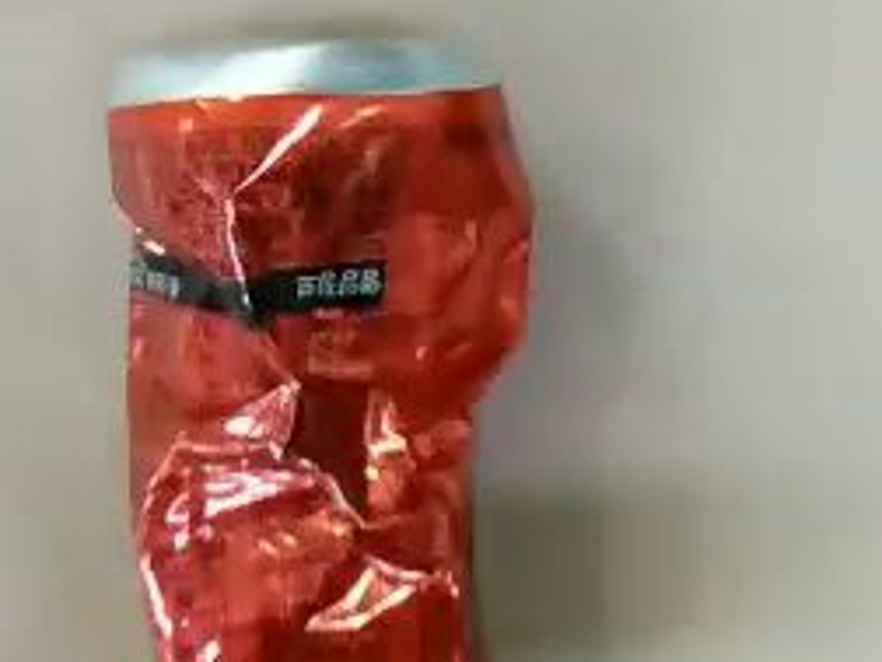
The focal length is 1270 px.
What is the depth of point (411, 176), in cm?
14.9
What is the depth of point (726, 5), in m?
0.18
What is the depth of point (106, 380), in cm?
19.9
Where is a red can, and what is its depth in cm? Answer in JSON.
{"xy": [323, 194], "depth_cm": 14.7}
